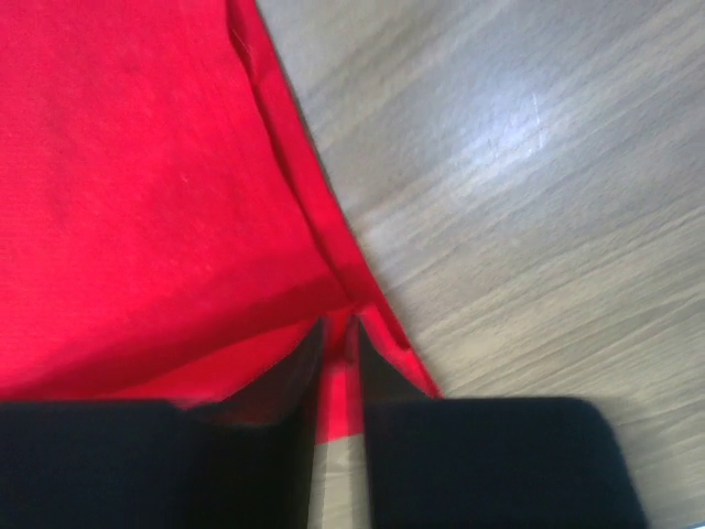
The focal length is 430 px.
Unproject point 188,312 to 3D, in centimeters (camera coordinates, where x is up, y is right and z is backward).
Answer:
(-2.2, -8.1, -21.1)

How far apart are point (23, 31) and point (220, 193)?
8.4 centimetres

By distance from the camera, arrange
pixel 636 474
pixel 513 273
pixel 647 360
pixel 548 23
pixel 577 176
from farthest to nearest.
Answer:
pixel 636 474 → pixel 647 360 → pixel 513 273 → pixel 577 176 → pixel 548 23

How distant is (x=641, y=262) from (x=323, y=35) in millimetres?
163

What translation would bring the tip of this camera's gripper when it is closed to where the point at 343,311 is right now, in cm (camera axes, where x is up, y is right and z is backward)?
(-0.1, 0.0, -5.5)

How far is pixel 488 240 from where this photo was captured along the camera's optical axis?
186mm

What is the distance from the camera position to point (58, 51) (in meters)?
0.152

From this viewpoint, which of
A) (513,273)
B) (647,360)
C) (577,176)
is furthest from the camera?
(647,360)

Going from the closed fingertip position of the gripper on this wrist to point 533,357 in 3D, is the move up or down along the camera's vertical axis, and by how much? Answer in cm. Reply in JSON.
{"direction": "down", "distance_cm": 2.6}

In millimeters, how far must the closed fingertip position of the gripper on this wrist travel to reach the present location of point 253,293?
68

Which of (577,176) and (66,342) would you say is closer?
(577,176)

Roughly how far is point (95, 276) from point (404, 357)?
15.4 cm

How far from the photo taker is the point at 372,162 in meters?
0.170

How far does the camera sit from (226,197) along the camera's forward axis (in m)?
0.179

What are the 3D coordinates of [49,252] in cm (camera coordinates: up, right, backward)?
(0.6, -14.1, -19.7)

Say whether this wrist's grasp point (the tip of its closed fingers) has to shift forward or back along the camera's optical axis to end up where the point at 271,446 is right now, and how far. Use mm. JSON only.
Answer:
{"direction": "back", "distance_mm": 102}

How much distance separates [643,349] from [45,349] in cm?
31.0

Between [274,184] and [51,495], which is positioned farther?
[274,184]

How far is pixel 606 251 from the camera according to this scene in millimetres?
187

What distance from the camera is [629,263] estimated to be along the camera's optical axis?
18.9cm

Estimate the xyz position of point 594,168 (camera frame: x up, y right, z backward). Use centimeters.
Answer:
(3.9, 9.4, -16.8)

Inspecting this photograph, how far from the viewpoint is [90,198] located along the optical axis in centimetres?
18.1

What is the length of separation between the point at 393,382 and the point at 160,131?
137 millimetres

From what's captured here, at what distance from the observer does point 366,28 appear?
0.480 feet

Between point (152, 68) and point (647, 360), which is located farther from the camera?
point (647, 360)

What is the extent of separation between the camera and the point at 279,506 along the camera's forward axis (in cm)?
6.1

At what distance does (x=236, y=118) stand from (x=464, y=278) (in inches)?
4.62
